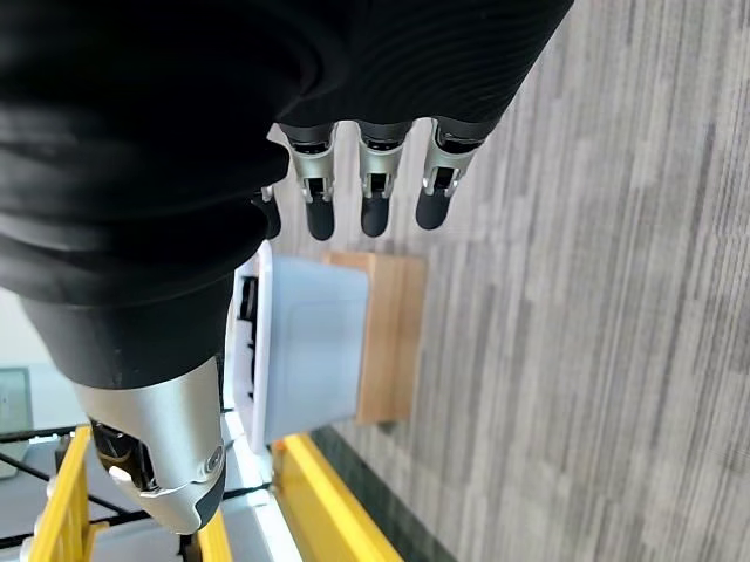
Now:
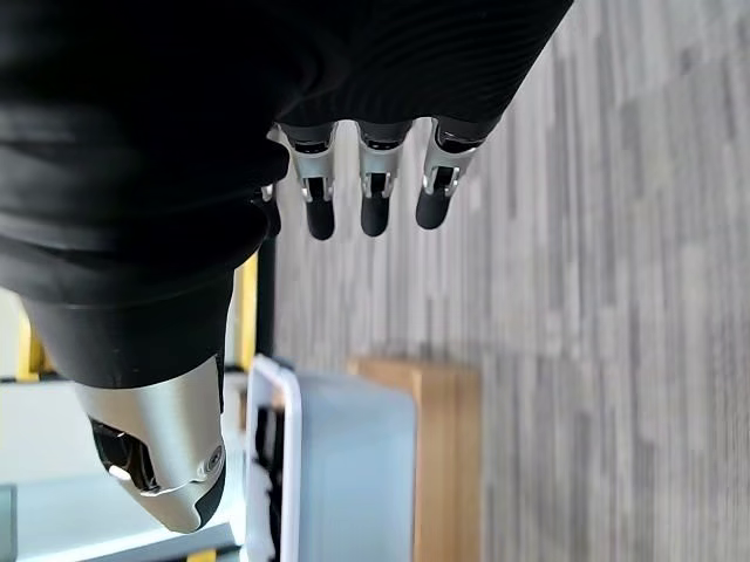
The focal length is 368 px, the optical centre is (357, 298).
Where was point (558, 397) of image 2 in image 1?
[477, 274]
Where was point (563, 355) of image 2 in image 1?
[485, 239]
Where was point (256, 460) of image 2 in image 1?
[240, 318]
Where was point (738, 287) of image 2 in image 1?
[608, 174]
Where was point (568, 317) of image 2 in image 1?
[493, 207]
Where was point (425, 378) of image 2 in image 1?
[379, 260]
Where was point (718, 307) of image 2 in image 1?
[592, 191]
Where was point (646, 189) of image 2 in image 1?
[561, 91]
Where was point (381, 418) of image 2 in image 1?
[338, 286]
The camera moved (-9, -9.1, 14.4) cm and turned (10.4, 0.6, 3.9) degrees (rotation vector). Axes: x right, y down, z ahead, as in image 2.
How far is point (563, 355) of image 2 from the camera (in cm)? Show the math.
Same point in image 1: (485, 239)
Lens distortion: small
With the camera's turn undone = (485, 239) rotated by (-10.4, -0.6, -3.9) degrees = (477, 298)
Parallax in x = 477 - 563 = -86 px
Pixels from centre = 477 - 357 = 120 px
Depth = (focal length × move right - pixels from centre × move ahead) / parallax = (368 × (-9) - 120 × 14.4) / (-86) = (-3312 - 1728) / (-86) = -5040 / (-86) = 58.6 cm
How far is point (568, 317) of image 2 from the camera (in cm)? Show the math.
Same point in image 1: (493, 207)
Lens distortion: small
With the camera's turn undone = (493, 207) rotated by (-10.4, -0.6, -3.9) degrees = (481, 267)
Parallax in x = 481 - 568 = -87 px
Pixels from centre = 481 - 357 = 124 px
Depth = (focal length × move right - pixels from centre × move ahead) / parallax = (368 × (-9) - 124 × 14.4) / (-87) = (-3312 - 1785.6) / (-87) = -5097.6 / (-87) = 58.6 cm
